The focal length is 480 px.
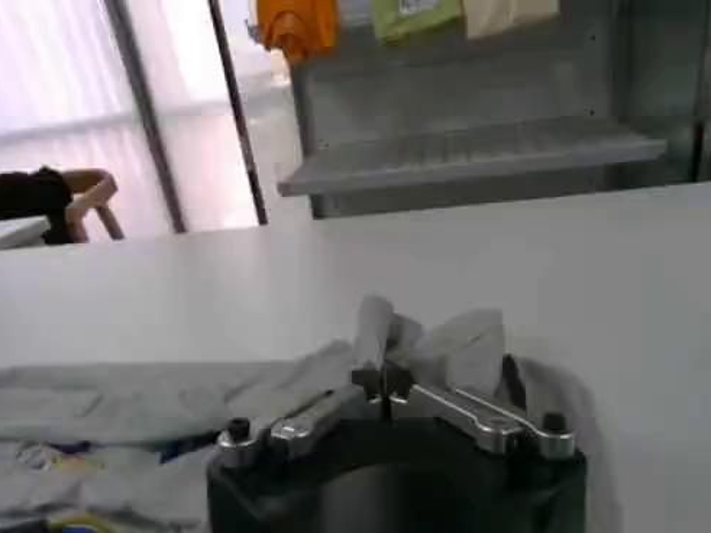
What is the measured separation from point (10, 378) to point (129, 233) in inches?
75.32

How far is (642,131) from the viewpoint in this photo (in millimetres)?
1142

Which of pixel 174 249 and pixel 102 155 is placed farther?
pixel 102 155

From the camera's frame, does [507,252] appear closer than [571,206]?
Yes

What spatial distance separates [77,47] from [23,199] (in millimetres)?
611

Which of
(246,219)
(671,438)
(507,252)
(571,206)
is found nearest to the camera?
(671,438)

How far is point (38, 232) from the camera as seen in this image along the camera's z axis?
97.1 cm

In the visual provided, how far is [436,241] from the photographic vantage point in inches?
21.00

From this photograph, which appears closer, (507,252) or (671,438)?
(671,438)

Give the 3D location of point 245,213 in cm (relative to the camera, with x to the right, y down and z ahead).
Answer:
(-44.5, -21.3, 196.3)

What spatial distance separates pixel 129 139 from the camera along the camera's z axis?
1.964 metres

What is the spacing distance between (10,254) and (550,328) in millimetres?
800

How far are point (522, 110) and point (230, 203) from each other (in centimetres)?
115.6

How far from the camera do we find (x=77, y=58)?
1874 millimetres

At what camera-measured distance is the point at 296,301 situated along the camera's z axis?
447 millimetres

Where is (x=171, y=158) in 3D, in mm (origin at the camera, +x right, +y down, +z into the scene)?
(-734, -430, 1940)

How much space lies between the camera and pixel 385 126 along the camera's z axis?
1.496 meters

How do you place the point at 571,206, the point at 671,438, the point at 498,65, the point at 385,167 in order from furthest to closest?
the point at 498,65, the point at 385,167, the point at 571,206, the point at 671,438

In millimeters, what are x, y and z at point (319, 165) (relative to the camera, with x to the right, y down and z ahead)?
(-99, -276, 1329)

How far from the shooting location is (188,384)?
0.342m

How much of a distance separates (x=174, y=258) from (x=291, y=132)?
121.5cm

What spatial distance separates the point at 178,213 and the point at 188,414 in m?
1.861

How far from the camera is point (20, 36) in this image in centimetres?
188.7
